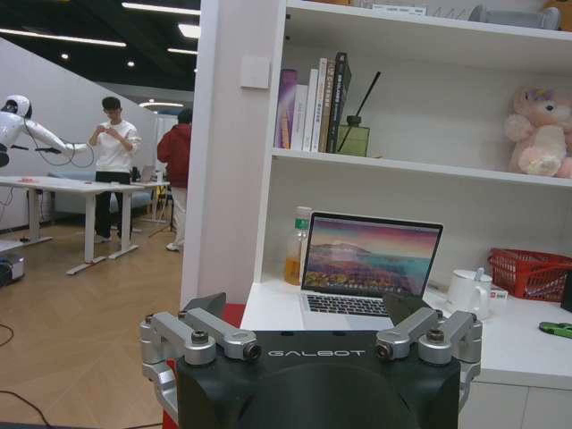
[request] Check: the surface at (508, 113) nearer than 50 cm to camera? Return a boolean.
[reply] False
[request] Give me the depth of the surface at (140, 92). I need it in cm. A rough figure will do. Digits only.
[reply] 579
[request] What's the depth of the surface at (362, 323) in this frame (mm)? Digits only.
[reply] 696
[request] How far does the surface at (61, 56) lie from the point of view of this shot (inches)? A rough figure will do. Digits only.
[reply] 213
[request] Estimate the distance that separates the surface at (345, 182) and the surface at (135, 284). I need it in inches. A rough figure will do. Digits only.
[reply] 93
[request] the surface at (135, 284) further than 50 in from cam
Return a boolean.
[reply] True
